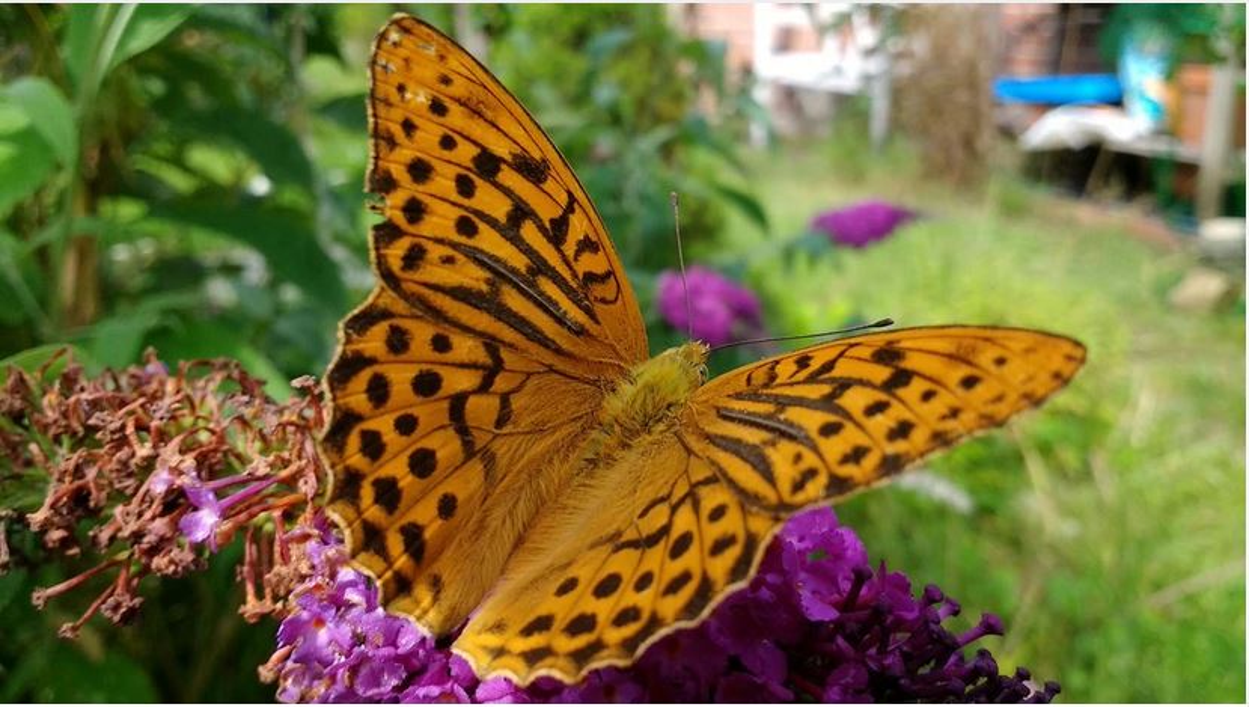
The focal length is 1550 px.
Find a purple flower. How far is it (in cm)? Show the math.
Location: (711, 659)
Opposite edges: (277, 641), (1055, 683)
Size in pixels = sqrt((1055 - 277)^2 + (683 - 641)^2) = 779 px
Actual size ≈ 6.8 cm
Depth = focal length * actual size / size in pixels = 1550 * 6.8 / 779 = 13.5 cm
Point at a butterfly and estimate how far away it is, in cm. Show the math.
Location: (579, 407)
Opposite edges: (356, 311), (868, 486)
Size in pixels = sqrt((868 - 356)^2 + (486 - 311)^2) = 541 px
Actual size ≈ 4.9 cm
Depth = focal length * actual size / size in pixels = 1550 * 4.9 / 541 = 14.0 cm
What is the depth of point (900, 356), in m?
0.133
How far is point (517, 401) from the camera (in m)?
0.145
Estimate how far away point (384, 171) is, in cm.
13.9
